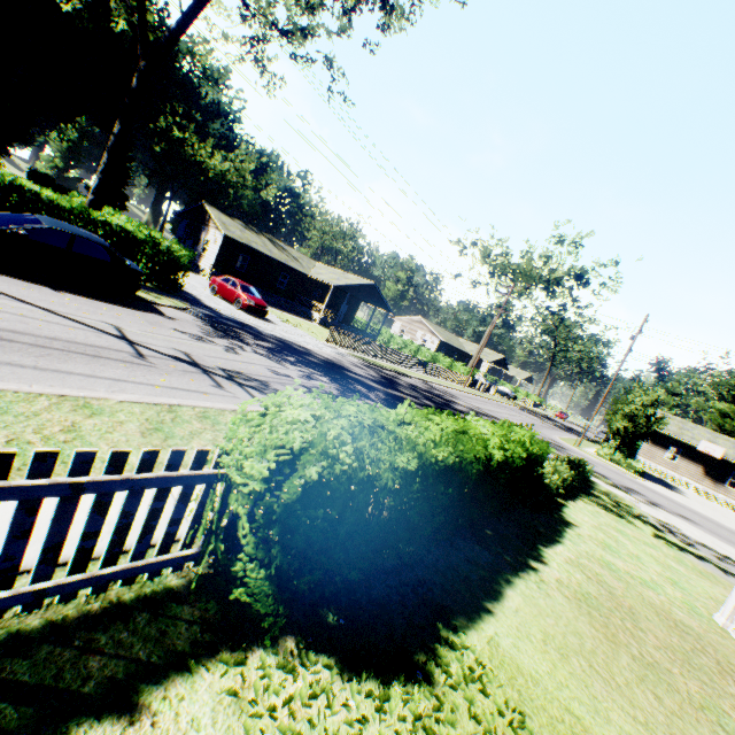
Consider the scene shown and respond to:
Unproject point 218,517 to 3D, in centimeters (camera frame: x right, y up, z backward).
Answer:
(-123, -123, -303)

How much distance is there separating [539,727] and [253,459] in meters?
3.62

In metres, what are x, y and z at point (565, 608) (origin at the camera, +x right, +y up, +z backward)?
(3.00, -3.65, -5.57)

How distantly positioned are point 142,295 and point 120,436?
11.3 metres

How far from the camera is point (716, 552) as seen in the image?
46.2ft

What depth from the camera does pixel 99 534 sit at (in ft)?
8.54

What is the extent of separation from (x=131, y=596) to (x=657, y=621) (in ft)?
27.0

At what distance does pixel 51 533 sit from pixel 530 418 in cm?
4259

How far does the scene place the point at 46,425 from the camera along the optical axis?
14.2ft

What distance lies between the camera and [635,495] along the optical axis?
1917cm

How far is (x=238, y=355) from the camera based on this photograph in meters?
11.8

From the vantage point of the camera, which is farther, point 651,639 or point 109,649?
point 651,639

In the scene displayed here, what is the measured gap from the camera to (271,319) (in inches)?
1000

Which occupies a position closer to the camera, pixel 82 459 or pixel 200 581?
pixel 82 459

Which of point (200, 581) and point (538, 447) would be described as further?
point (538, 447)

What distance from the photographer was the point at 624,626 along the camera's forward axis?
5789mm

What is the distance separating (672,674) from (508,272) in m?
53.6

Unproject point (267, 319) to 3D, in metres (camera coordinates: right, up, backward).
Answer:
(-6.64, 3.15, -24.28)

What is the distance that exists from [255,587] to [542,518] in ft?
27.9

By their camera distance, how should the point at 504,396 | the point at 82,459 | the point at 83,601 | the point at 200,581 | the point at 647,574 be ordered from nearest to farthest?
the point at 82,459, the point at 83,601, the point at 200,581, the point at 647,574, the point at 504,396

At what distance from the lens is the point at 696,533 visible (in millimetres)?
15930

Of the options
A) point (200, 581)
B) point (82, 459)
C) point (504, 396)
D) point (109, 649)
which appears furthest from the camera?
point (504, 396)

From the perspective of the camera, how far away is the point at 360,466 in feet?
11.2
